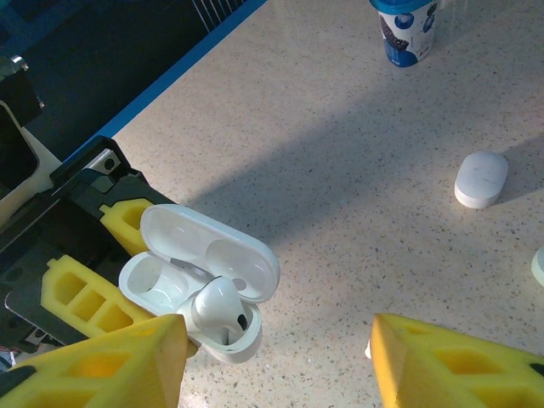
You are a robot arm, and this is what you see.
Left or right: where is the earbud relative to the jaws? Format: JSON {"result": "left"}
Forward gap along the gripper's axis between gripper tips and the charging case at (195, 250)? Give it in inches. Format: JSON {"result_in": 1.5}
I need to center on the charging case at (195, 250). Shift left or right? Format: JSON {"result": "left"}
